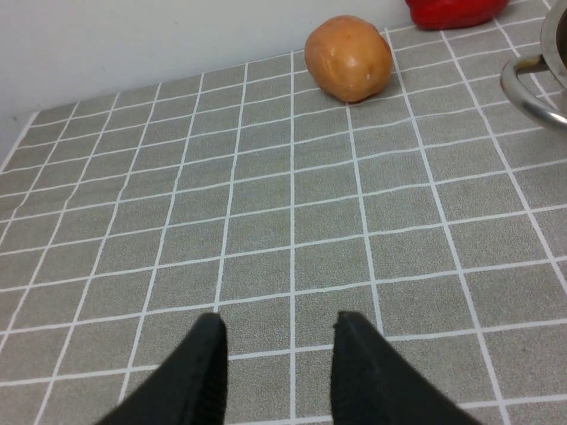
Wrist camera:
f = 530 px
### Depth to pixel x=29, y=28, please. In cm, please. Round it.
56 centimeters

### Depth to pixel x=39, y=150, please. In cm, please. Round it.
55 centimeters

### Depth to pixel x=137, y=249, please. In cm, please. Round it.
39 centimeters

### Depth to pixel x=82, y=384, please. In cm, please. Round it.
30 centimeters

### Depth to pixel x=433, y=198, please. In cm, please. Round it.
35 centimeters

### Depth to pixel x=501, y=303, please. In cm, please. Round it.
28 centimeters

